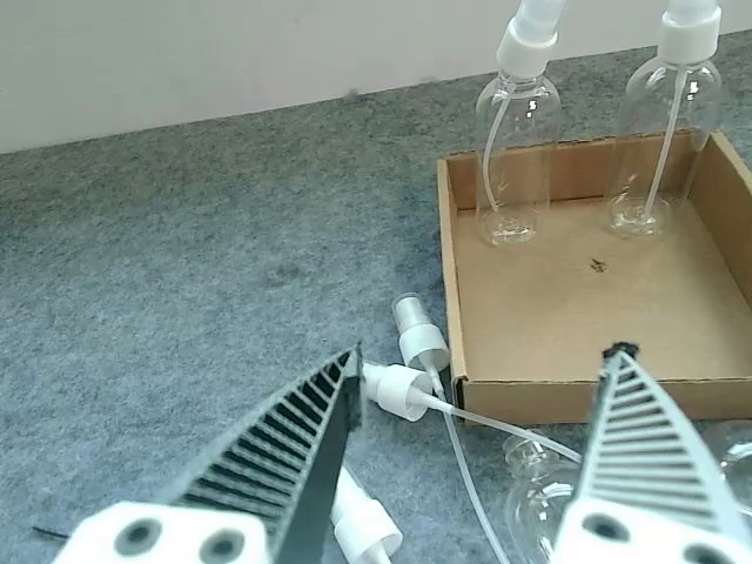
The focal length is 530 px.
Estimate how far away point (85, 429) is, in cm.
28.0
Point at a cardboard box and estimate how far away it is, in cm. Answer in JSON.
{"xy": [536, 308], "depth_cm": 28.1}
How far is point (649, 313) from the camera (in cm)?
26.8
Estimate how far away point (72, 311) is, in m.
0.34
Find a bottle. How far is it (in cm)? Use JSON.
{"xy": [518, 108], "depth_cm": 25.1}
